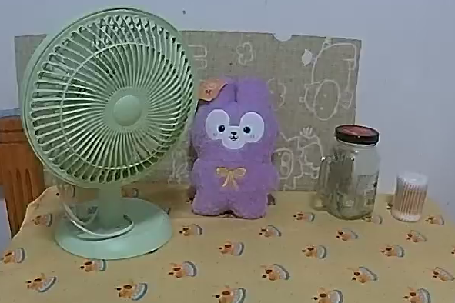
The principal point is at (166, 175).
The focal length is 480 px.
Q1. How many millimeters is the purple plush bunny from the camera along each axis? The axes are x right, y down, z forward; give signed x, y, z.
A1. (96, -110, 731)

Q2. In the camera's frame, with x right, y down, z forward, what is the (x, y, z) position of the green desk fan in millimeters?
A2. (-74, -108, 513)

